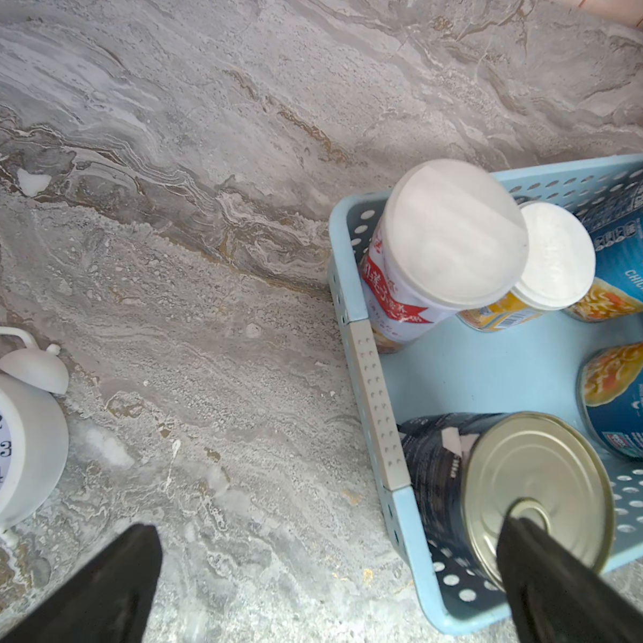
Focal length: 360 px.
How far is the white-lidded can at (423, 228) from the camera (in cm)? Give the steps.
Physical span ≈ 5.9 cm
Edges: (399, 181), (464, 309)
Span in pixels = √((464 - 399)² + (309 - 181)²) = 144 px
Depth = focal length × physical span / span in pixels = 360 × 5.9 / 144 = 14.8 cm
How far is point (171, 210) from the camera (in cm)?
26.0
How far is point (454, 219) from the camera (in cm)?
15.5
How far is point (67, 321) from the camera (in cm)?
23.3
